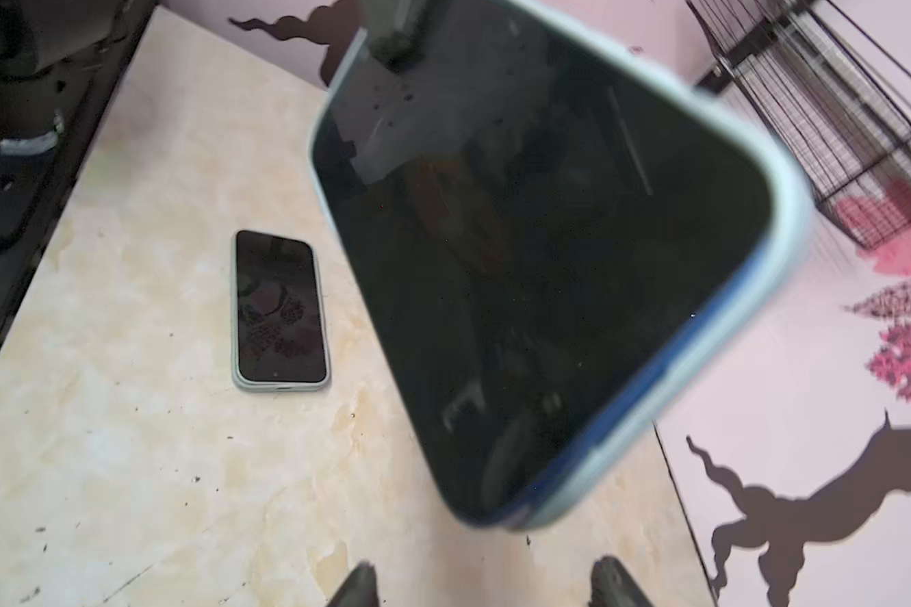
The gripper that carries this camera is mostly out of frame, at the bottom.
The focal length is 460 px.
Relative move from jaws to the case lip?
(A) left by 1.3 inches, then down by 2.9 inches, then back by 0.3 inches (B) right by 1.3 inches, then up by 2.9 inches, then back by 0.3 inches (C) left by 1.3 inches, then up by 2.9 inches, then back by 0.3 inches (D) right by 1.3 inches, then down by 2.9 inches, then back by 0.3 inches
B
